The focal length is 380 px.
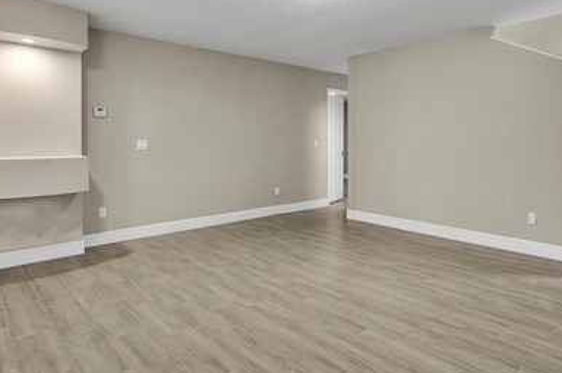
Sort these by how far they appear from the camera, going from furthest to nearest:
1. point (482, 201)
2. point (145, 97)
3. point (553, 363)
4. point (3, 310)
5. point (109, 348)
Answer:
point (145, 97) → point (482, 201) → point (3, 310) → point (109, 348) → point (553, 363)

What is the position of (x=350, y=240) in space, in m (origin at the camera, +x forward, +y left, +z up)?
(4.82, -0.91, -0.67)

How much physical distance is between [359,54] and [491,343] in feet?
14.7

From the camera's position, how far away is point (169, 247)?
481 cm

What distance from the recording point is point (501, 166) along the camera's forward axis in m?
4.07

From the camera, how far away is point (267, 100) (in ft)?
20.8

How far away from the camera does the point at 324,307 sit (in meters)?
2.95

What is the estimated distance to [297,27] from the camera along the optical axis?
437 centimetres

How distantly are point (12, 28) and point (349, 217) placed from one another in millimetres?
4592

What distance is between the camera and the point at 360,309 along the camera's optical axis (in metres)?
2.89

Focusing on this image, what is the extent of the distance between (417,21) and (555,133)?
6.19ft

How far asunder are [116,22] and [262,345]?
12.7 feet

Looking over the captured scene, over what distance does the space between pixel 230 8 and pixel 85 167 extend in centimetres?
227

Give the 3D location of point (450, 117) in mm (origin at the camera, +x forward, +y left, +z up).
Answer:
(4522, -2144, 870)

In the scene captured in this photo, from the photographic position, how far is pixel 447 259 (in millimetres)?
3896

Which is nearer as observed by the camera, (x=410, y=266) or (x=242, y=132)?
(x=410, y=266)

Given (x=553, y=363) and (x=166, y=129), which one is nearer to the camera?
(x=553, y=363)

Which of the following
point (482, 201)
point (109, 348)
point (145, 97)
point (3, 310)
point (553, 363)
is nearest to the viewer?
point (553, 363)

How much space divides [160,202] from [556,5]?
16.9 ft

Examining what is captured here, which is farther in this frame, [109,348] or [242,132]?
[242,132]

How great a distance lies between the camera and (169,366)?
235 centimetres

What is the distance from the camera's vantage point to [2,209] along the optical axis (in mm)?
4247

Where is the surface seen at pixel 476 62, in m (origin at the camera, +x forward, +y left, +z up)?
(4.16, -2.33, 1.48)
